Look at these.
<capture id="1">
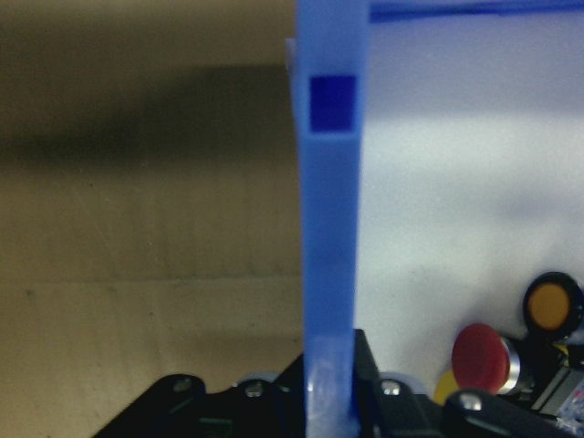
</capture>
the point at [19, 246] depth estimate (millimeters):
291
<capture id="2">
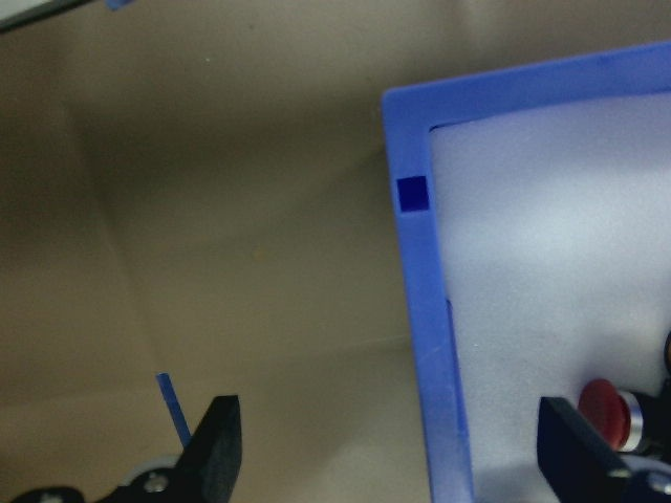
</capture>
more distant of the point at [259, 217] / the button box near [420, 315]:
point at [259, 217]
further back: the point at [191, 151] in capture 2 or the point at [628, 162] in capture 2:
point at [191, 151] in capture 2
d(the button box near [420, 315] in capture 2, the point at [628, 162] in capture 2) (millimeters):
158
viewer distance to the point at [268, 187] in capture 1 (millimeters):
290
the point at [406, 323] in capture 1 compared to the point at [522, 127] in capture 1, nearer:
point at [522, 127] in capture 1
